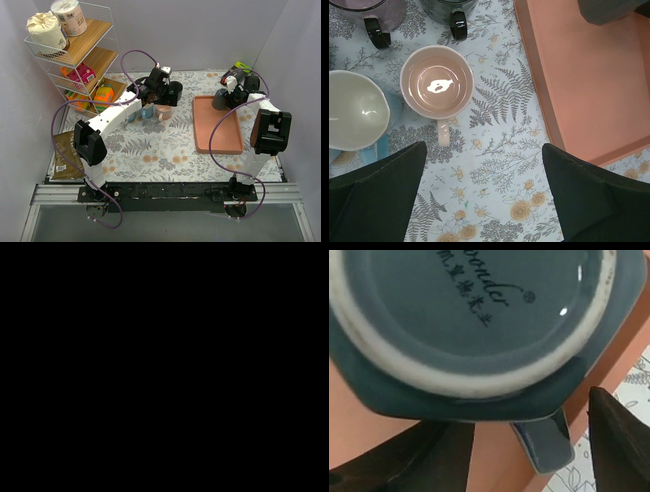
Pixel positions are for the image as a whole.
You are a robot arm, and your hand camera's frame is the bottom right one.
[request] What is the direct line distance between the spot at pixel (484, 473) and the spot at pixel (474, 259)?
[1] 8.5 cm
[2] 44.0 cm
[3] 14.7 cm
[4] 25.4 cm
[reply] 3
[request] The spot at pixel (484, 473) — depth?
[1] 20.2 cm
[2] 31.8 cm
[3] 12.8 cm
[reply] 1
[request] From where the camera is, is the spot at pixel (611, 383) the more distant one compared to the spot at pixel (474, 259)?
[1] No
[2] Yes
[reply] 2
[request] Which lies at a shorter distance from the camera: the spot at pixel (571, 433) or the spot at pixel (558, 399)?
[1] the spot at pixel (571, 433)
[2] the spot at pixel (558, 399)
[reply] 2
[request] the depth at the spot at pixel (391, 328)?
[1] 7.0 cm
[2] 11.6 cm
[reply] 1
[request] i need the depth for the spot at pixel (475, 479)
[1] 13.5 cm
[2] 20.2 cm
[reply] 2
